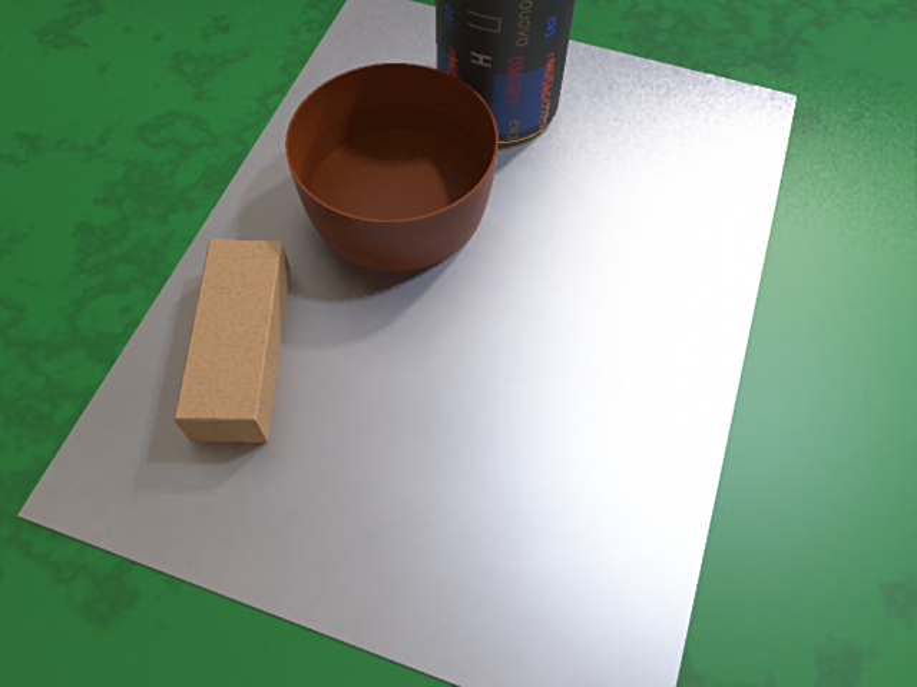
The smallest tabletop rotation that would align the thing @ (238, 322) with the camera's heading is 1 degree.
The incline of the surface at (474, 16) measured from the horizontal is 90 degrees.
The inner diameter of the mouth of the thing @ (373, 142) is 10.6 centimeters.
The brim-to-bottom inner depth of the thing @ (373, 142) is 4.4 centimeters.
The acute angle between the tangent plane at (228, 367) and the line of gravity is 90 degrees.
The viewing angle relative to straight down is 29 degrees.
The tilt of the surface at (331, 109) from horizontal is 86 degrees.
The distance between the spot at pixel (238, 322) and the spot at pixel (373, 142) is 14.7 centimeters.
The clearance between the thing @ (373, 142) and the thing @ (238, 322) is 2.0 centimeters.
